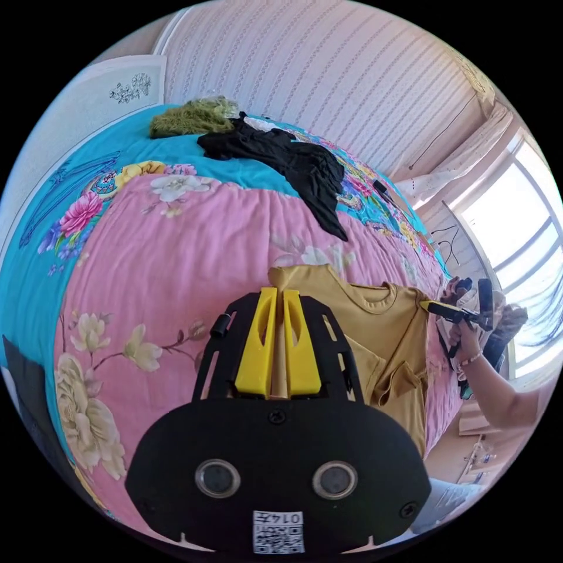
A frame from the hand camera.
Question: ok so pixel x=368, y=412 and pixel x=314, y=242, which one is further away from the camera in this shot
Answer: pixel x=314, y=242

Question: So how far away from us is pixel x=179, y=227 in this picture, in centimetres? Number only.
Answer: 25.2

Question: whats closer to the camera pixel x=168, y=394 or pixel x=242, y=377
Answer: pixel x=242, y=377

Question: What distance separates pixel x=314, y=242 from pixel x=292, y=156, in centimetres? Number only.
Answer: 46.1

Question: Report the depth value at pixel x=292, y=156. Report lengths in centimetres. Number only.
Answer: 54.6

